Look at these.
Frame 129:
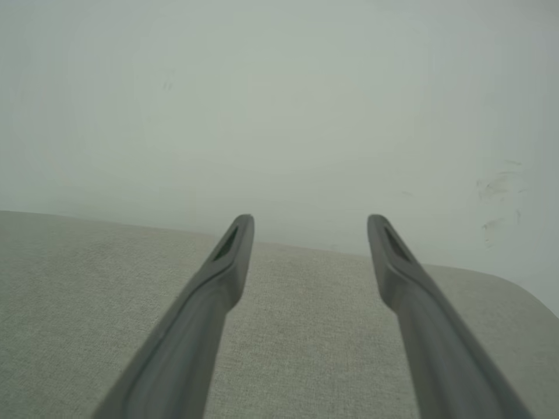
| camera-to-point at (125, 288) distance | 0.372 metres. |
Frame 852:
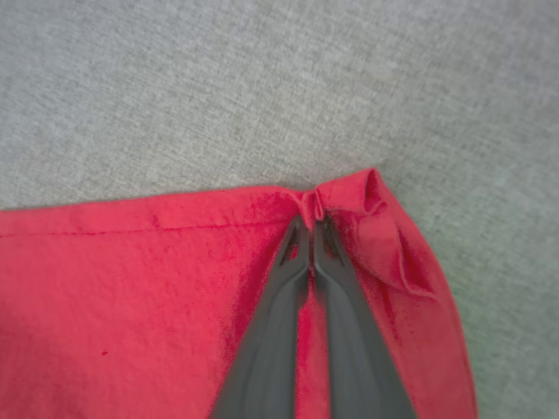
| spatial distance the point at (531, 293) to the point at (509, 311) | 0.009 metres. |
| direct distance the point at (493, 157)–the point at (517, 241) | 0.027 metres. |
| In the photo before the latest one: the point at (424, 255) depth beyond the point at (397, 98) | 0.095 metres. |
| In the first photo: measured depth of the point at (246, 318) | 0.329 metres. |
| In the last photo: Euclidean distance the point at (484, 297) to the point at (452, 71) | 0.070 metres. |
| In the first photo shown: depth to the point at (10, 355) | 0.276 metres. |
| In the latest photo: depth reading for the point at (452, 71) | 0.076 metres. |
